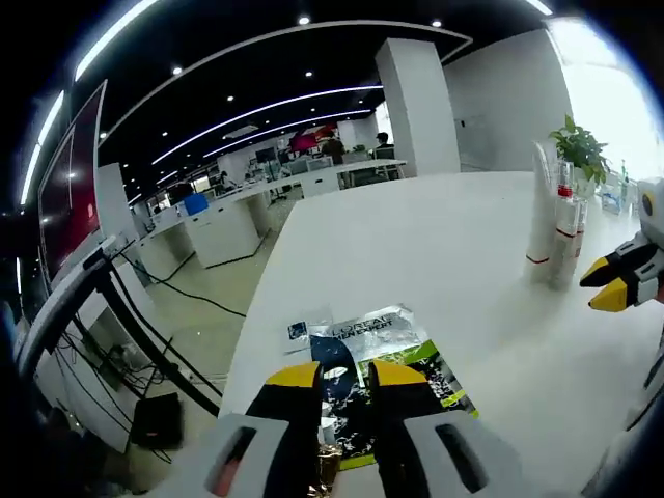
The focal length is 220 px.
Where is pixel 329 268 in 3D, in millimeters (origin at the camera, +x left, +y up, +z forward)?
(21, -11, 367)

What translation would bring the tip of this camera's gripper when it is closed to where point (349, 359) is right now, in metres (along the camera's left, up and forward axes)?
(-0.010, -0.044, 0.073)

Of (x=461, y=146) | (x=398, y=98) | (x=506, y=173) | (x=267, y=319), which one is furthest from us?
(x=461, y=146)

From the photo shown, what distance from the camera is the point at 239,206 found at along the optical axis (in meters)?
2.241

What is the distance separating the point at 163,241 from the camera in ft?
7.740

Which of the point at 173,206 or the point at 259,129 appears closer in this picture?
the point at 173,206

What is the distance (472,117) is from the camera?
219.3 cm

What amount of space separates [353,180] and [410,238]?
2.775m

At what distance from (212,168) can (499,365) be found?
615.5 centimetres

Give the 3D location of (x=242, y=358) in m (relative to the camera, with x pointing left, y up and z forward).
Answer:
(0.116, -0.113, 0.219)

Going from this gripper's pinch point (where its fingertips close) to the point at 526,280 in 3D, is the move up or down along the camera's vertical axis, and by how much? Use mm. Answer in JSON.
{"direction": "up", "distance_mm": 25}

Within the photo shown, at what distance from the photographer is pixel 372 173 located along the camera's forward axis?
301.0cm

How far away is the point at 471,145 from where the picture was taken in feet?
8.052

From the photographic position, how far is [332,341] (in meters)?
0.223

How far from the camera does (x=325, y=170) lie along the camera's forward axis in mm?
2565

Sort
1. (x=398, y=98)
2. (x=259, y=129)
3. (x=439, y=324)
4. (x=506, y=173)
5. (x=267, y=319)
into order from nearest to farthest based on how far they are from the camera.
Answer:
1. (x=439, y=324)
2. (x=267, y=319)
3. (x=506, y=173)
4. (x=398, y=98)
5. (x=259, y=129)

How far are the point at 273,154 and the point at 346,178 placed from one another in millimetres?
2759

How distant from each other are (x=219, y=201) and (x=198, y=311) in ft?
4.742

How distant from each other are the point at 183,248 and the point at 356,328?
11.391ft

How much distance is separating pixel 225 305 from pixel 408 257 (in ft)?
5.636

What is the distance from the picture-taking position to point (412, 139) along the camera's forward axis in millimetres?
2224

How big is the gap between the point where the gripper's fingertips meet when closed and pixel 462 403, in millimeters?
116

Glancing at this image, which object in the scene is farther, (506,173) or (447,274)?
(506,173)

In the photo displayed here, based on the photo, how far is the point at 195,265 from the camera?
265.7 centimetres

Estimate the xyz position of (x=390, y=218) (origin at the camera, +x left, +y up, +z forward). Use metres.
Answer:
(-0.120, 0.107, 0.522)

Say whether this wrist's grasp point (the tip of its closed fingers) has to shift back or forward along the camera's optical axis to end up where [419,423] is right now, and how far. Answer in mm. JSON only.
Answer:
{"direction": "back", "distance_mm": 67}

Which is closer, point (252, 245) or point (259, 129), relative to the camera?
point (252, 245)
